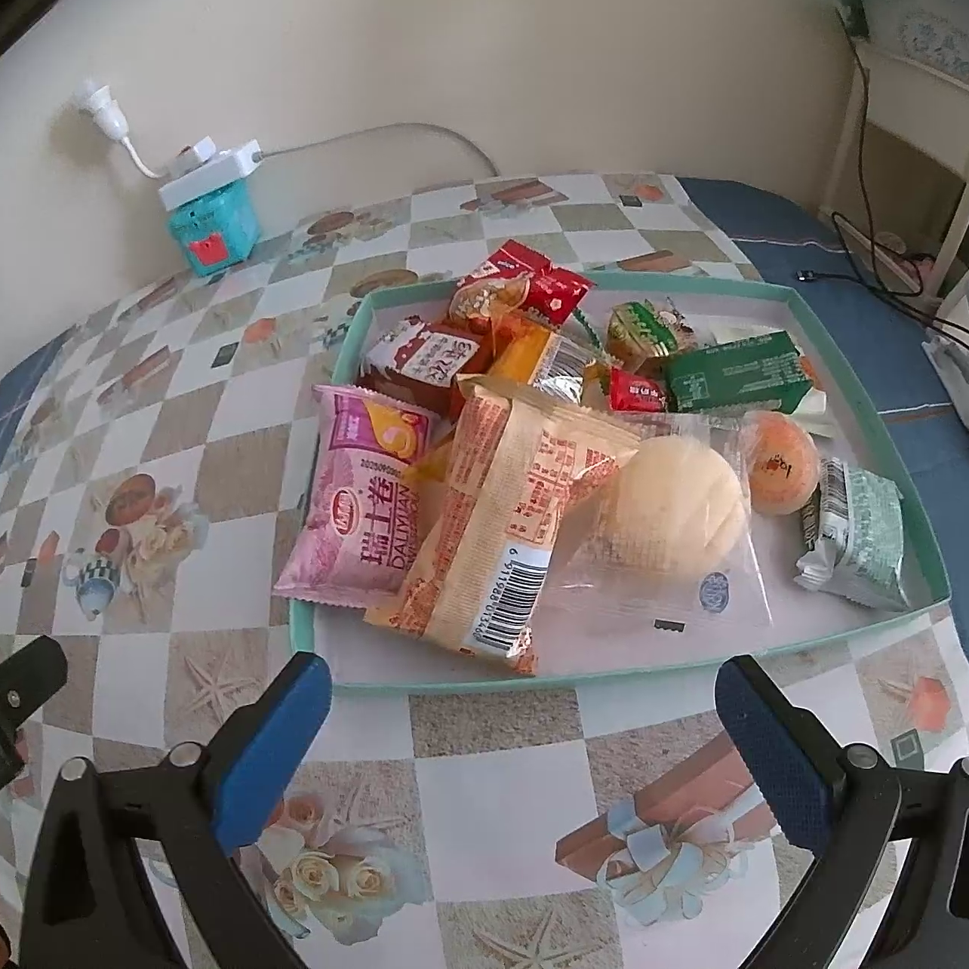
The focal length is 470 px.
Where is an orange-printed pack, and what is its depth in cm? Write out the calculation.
Location: (530, 453)
Edge pixels: (453, 649), (555, 398)
Size in pixels = sqrt((555 - 453)^2 + (649 - 398)^2) = 271 px
True size ≈ 9.0 cm
Depth = focal length * true size / size in pixels = 470 * 9.0 / 271 = 15.6 cm
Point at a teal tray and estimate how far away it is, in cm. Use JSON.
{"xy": [881, 453], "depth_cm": 19.8}
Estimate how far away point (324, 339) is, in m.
0.283
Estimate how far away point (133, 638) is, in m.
0.183
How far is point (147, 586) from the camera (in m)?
0.198
